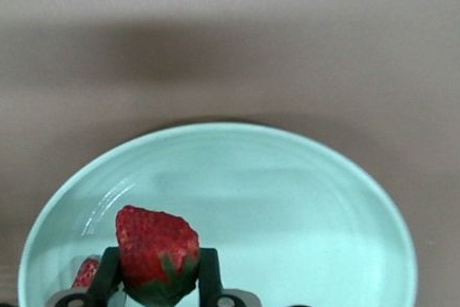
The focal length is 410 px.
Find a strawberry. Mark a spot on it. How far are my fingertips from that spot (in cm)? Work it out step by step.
Where the fingertips would meet: at (160, 272), depth: about 16.4 cm
Strawberry: at (157, 251), depth: about 13.9 cm
Forward = object depth - fingertip depth = 13.9 - 16.4 = -2.5 cm
Right of the fingertips: about 0.1 cm
Down from the fingertips: about -1.7 cm
Straight-line distance = sqrt(forward^2 + right^2 + down^2) = sqrt((-2.5)^2 + 0.1^2 + (-1.7)^2) = 3.0 cm
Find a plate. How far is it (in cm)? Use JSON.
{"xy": [320, 217], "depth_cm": 21.3}
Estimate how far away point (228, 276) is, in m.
0.227
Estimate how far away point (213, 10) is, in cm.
18.4
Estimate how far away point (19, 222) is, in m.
0.219
